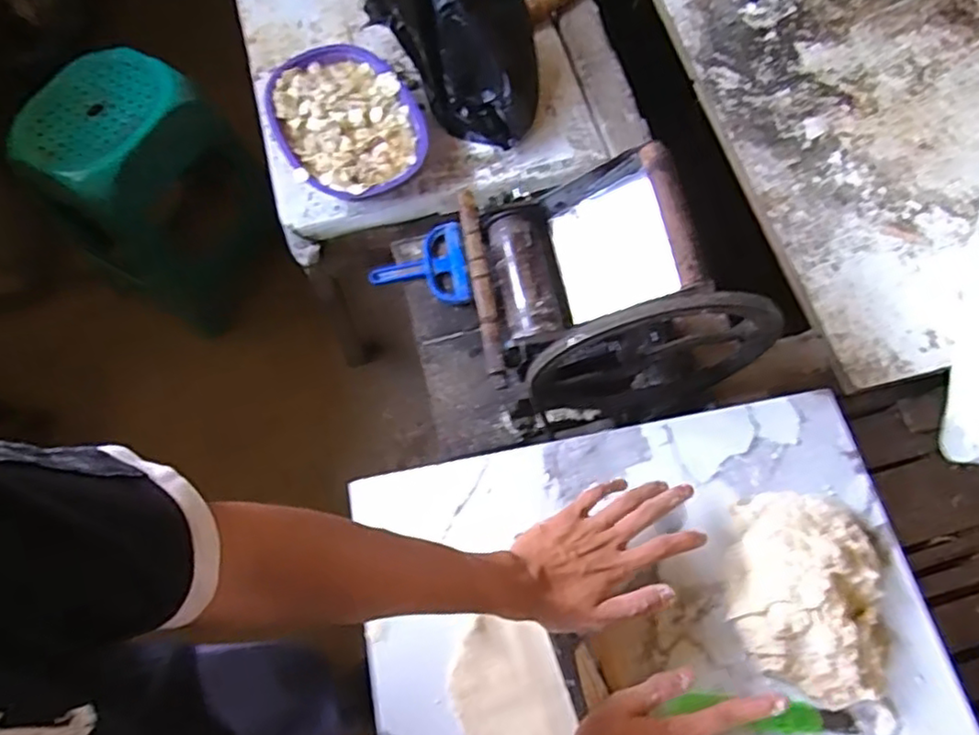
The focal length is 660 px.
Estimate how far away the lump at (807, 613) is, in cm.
57.0
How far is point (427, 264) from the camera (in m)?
0.970
